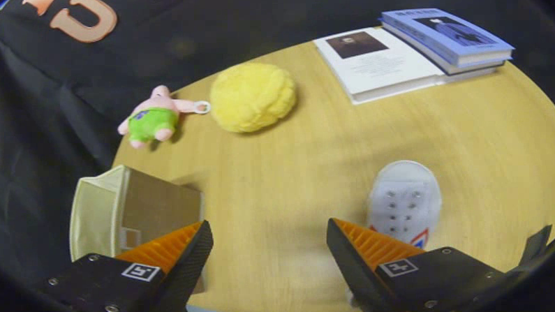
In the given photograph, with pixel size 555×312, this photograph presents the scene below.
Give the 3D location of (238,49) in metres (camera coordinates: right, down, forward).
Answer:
(-0.090, -0.272, 0.510)

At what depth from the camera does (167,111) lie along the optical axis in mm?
365

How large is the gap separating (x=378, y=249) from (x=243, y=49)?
0.540 metres

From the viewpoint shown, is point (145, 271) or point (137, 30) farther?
point (137, 30)

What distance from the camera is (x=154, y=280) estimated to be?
0.214 ft

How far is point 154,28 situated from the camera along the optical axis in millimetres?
414

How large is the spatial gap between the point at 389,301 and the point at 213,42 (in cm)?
57.5

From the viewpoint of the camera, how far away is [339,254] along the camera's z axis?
11.6cm

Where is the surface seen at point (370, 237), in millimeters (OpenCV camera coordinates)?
(54, 44, 109)

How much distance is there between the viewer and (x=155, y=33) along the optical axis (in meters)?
0.425

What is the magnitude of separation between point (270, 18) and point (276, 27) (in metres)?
0.029

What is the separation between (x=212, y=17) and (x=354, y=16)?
342 millimetres

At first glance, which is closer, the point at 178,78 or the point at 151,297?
the point at 151,297

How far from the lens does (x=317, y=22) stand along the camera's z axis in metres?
0.457

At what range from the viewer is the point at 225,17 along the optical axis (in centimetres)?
43.0

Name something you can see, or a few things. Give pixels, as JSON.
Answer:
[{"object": "wooden table", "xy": [477, 151]}, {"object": "blue book", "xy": [446, 38]}, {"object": "beige storage box", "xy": [121, 214]}, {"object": "white booklet", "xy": [376, 64]}, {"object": "white shoe", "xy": [404, 200]}, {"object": "yellow knitted ball", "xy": [253, 95]}]

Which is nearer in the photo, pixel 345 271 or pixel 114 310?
pixel 114 310

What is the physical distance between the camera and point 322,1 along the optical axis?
40.7 cm
